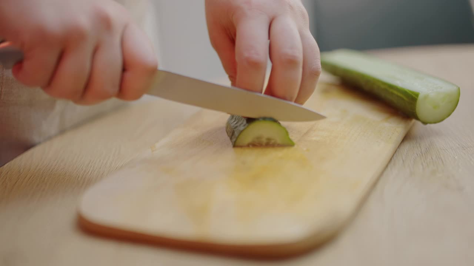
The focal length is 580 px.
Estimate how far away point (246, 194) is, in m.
0.437
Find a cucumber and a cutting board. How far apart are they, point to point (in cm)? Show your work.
Cucumber: pixel (394, 84), depth ≈ 58.9 cm
Cutting board: pixel (251, 183), depth ≈ 45.2 cm
Difference across the image ≈ 17.4 cm
Depth difference = 58.9 - 45.2 = 13.7 cm
Distance = sqrt(difference across the image^2 + depth difference^2) = sqrt(17.4^2 + 13.7^2) = 22.1 cm
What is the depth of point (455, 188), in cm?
46.1
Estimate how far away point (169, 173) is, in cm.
47.2
